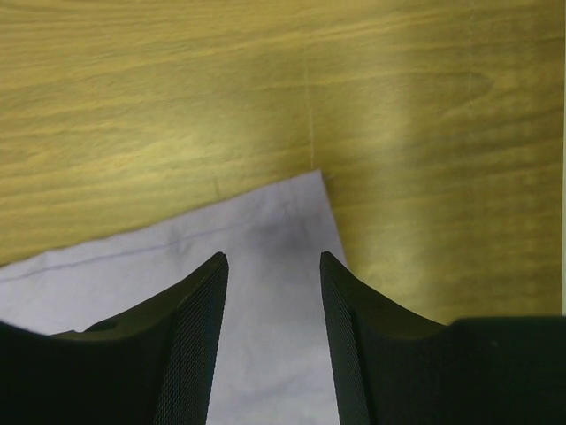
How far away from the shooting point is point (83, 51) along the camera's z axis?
160 mm

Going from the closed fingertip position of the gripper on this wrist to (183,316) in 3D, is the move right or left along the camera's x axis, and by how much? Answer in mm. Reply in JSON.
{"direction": "left", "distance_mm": 21}

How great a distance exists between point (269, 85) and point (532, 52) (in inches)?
4.27

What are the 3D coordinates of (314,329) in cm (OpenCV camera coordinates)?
(1.6, 6.0, 18.3)

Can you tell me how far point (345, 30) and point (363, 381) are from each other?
0.134 m

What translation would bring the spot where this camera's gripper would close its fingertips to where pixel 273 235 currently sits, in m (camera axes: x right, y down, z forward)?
(0.000, -0.009, 0.023)

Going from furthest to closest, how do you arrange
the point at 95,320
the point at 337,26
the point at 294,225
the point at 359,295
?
the point at 95,320 > the point at 294,225 > the point at 337,26 > the point at 359,295

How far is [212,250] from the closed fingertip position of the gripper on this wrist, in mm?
43

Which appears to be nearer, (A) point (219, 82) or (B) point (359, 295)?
(B) point (359, 295)

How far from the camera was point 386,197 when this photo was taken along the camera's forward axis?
0.530 ft

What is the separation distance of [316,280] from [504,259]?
3.51 inches

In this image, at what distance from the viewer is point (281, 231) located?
6.75 inches

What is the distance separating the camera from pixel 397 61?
14.6 cm

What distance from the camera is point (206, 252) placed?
179mm

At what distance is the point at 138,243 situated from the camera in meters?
0.182

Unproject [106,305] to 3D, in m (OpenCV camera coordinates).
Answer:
(-0.100, 0.050, 0.194)

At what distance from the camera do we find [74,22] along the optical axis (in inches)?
6.17

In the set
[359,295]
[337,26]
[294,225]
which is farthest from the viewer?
[294,225]

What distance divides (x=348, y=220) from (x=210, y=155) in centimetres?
7.2

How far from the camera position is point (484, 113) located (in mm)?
148

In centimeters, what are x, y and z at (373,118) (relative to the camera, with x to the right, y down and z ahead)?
(3.9, -4.2, 15.3)

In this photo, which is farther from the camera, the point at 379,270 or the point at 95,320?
the point at 95,320

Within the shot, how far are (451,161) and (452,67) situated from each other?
39 mm

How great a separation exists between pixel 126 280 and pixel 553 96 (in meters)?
0.219

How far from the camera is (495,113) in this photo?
0.482 ft

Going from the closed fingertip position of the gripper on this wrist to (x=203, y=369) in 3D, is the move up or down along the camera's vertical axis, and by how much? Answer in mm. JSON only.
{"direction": "down", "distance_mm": 29}

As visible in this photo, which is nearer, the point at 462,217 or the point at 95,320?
the point at 462,217
